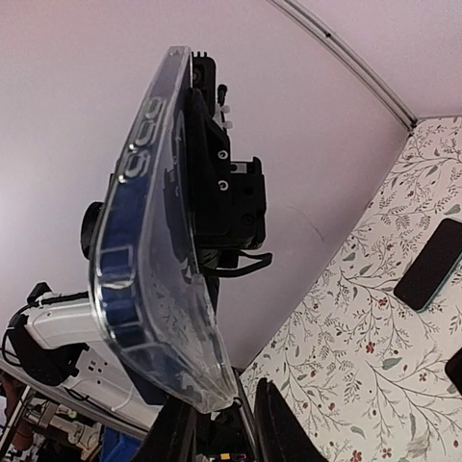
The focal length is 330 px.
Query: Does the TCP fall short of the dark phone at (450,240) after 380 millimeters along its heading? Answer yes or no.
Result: no
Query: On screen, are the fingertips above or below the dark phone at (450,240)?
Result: below
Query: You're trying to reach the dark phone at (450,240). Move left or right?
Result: right
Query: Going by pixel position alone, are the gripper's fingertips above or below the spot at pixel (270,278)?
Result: below
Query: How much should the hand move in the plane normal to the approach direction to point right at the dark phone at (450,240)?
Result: 332 millimeters to the right / 93 millimeters down
